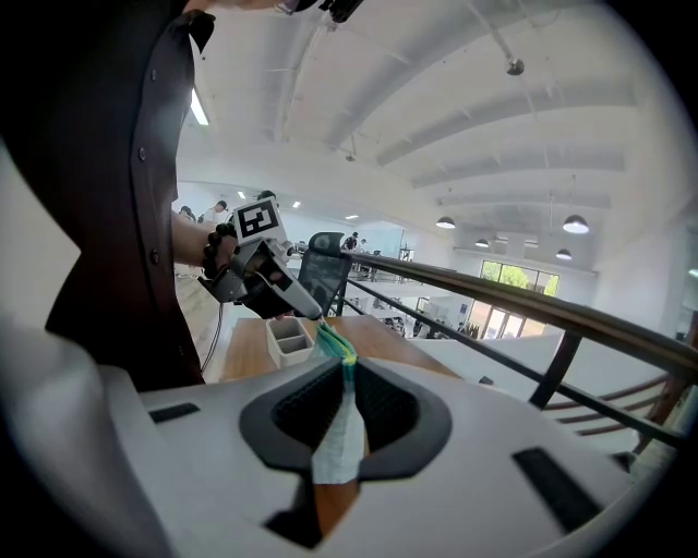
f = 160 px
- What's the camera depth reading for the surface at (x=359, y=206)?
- 4.86 metres
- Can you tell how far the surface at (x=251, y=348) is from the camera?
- 0.42 metres
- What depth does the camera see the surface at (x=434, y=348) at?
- 2.06 metres
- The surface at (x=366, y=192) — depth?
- 4.72 metres
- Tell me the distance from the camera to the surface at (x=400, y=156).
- 3.61 metres
